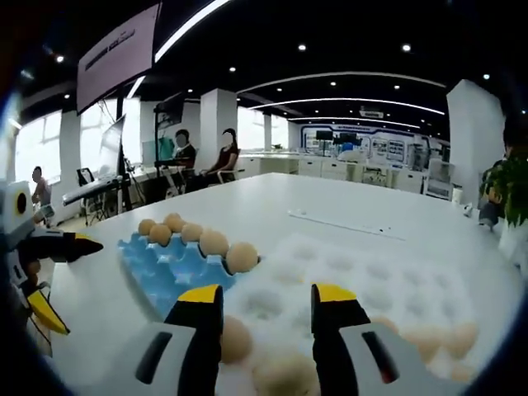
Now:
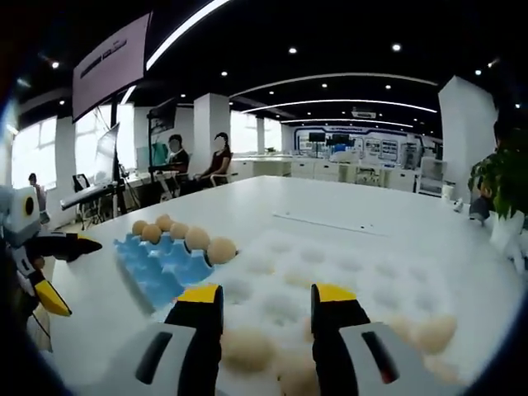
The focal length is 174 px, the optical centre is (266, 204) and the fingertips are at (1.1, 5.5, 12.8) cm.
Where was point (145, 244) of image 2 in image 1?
[154, 247]
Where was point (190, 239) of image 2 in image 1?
[206, 243]
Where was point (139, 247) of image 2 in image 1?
[147, 250]
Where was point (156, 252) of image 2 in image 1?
[166, 258]
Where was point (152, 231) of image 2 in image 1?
[160, 231]
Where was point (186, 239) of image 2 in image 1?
[201, 242]
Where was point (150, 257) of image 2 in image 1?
[160, 263]
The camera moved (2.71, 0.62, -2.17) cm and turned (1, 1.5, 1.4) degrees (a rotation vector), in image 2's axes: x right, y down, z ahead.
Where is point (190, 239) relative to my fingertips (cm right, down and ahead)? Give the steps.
Match in image 1: (206, 243)
Lens distortion: too large to triangulate
Depth ≈ 24.7 cm
Right of the camera ≈ -11.7 cm
Down from the camera ≈ 5.4 cm
From the fingertips = (right, down, depth) - fingertips = (-11.7, 5.4, 24.7) - (1.1, 5.5, 12.8) = (-12.8, -0.1, 11.9) cm
Between the fingers? no
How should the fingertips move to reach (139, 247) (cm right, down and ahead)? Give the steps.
Match in image 1: (147, 250)
Lens distortion: large, but it mostly cancels out here
With the camera's turn undone = (147, 250) rotated by (-1, -1.5, -1.4) degrees = (141, 257)
Disparity in y = 257 - 247 = 10 px
Pixels from centre = 257 - 204 = 53 px
Depth = (focal length × move down - pixels from centre × move ahead) / disparity = (174 × 0.62 - 53 × (-2.17)) / 10 = (107.88 - (-115.01)) / 10 = 222.89 / 10 = 22.3 cm
Right of the camera ≈ -20.7 cm
Down from the camera ≈ 6.9 cm
From the fingertips = (right, down, depth) - fingertips = (-20.7, 6.9, 22.3) - (1.1, 5.5, 12.8) = (-21.8, 1.4, 9.5) cm
Between the fingers? no
